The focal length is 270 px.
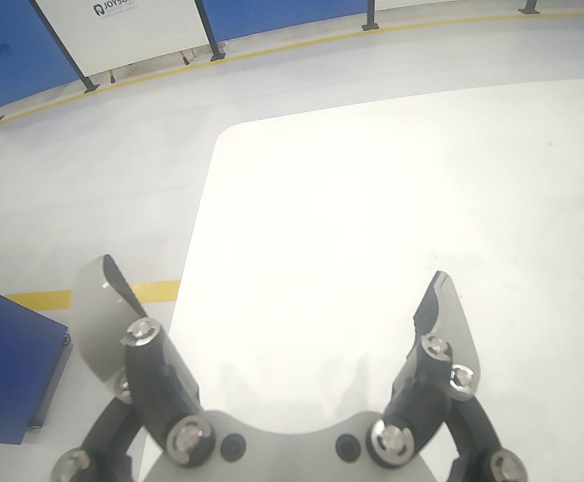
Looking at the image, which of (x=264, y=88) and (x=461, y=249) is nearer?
(x=461, y=249)

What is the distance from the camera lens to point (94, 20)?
8.224 feet

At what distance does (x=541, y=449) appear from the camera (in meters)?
0.180

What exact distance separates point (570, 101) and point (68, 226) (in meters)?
2.105

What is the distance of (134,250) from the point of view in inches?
52.40

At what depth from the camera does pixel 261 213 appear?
392mm

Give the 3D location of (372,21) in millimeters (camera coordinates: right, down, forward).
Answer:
(723, -1970, 2468)

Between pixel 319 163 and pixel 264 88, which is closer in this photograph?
pixel 319 163

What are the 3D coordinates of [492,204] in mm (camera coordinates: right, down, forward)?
(250, -46, 331)

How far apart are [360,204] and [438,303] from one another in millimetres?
283

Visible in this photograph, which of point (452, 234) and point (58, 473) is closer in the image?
point (58, 473)

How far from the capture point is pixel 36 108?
9.824 ft

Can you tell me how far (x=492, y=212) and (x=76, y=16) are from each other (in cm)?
375.1

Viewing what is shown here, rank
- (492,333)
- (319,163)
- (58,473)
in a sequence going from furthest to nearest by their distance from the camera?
1. (319,163)
2. (492,333)
3. (58,473)

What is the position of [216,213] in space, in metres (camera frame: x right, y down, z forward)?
(-0.112, -0.040, 0.407)

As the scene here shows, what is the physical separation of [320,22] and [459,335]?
342.9cm

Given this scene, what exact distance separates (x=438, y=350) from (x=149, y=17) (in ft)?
11.471

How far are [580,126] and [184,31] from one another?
3.250 m

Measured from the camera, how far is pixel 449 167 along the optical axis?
0.382 m

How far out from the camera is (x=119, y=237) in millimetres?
1413

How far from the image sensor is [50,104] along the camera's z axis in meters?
2.962

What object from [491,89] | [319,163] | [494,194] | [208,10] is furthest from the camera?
[208,10]

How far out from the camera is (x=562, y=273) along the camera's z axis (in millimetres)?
262
